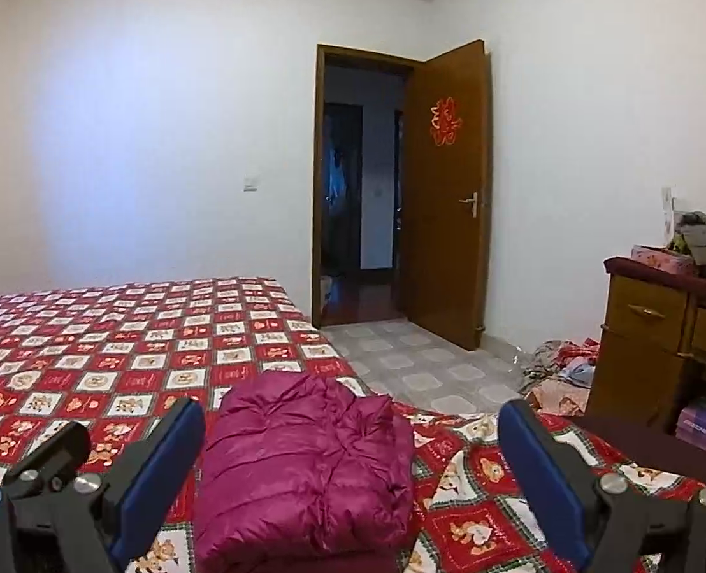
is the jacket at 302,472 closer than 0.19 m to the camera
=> No
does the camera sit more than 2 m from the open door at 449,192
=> Yes
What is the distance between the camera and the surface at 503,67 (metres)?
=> 1.98
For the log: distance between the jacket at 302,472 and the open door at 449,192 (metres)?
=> 2.45
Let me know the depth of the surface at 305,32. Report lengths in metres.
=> 2.34
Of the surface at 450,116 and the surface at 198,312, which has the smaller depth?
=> surface at 198,312
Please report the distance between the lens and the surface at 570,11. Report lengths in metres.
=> 1.41
